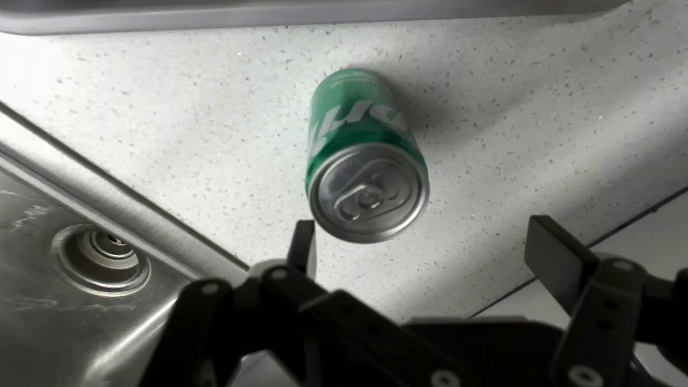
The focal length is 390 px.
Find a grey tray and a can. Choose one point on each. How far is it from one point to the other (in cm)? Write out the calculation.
Grey tray: at (29, 16), depth ≈ 20.5 cm
Can: at (366, 170), depth ≈ 16.7 cm
Gap in the image plane ≈ 19.2 cm
Depth gap = 20.5 − 16.7 = 3.8 cm
Straight-line distance = √(gap in the image plane² + depth gap²) = √(19.2² + 3.8²) = 19.6 cm
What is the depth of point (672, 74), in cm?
26.2
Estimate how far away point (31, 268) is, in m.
0.48
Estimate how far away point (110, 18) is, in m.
0.21
